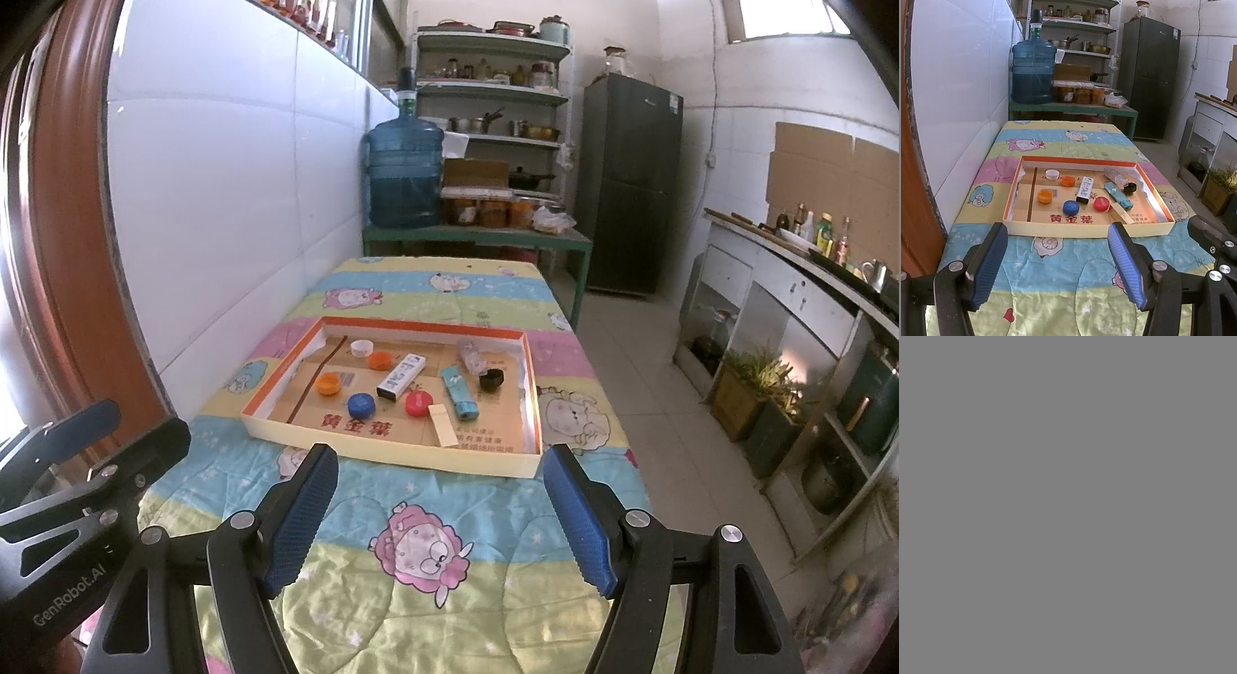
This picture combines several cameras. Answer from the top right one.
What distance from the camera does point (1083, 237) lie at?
318mm

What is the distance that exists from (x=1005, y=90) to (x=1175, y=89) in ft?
7.200

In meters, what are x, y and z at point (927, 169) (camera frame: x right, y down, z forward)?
(-0.195, 0.002, 0.230)

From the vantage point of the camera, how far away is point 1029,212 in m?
0.358

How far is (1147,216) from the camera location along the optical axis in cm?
37.9

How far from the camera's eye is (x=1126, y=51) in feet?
6.527

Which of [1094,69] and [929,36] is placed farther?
[1094,69]

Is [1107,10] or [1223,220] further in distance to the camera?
[1107,10]

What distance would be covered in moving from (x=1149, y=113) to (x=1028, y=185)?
217.8cm

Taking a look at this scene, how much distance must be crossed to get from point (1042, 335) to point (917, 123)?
298 millimetres

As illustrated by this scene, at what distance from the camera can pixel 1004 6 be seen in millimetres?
634

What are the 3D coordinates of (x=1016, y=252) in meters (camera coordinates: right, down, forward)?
(-0.079, 0.127, 0.281)

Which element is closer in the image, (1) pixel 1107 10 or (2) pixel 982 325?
(2) pixel 982 325

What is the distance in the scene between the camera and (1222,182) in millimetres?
1151

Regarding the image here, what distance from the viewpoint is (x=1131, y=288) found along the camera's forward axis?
7.3 centimetres

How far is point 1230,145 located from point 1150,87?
118.4cm

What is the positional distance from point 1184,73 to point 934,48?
2.597 m

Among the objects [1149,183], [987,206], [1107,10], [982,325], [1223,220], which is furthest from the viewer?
[1107,10]

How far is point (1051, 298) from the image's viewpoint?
0.727ft

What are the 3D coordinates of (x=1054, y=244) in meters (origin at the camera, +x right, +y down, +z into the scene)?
(-0.021, 0.121, 0.303)

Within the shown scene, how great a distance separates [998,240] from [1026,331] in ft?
0.550

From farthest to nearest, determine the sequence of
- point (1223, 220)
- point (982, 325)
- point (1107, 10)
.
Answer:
point (1107, 10)
point (1223, 220)
point (982, 325)

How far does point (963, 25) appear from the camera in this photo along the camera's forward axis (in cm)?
28.0
